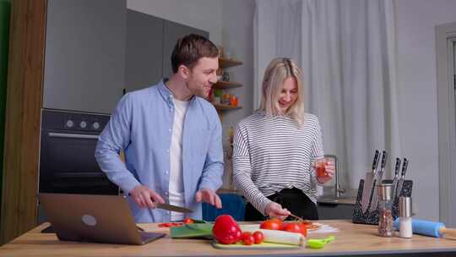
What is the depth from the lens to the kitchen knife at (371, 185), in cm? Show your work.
Edge pixels: (378, 149), (362, 211)
True size across the view ≈ 24.4 cm
Apparent size = √((378 - 362)² + (211 - 149)²) = 64 px
Focal length ≈ 460 px
Distance from the camera = focal length · true size / apparent size = 460 · 24.4 / 64 = 175.4 cm
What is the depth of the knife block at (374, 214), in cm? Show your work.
Edge pixels: (356, 196), (410, 196)
True size across the view ≈ 21.0 cm
Apparent size = 410 - 356 = 54 px
Distance from the camera = focal length · true size / apparent size = 460 · 21.0 / 54 = 178.9 cm
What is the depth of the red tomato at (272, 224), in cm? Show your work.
Edge pixels: (260, 223), (282, 225)
True size across the view ≈ 6.6 cm
Apparent size = √((282 - 260)² + (225 - 223)²) = 22 px
Distance from the camera = focal length · true size / apparent size = 460 · 6.6 / 22 = 138.0 cm
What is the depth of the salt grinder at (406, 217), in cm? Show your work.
Edge pixels: (405, 196), (405, 238)
True size across the view ≈ 13.1 cm
Apparent size = 238 - 196 = 42 px
Distance from the camera = focal length · true size / apparent size = 460 · 13.1 / 42 = 143.5 cm
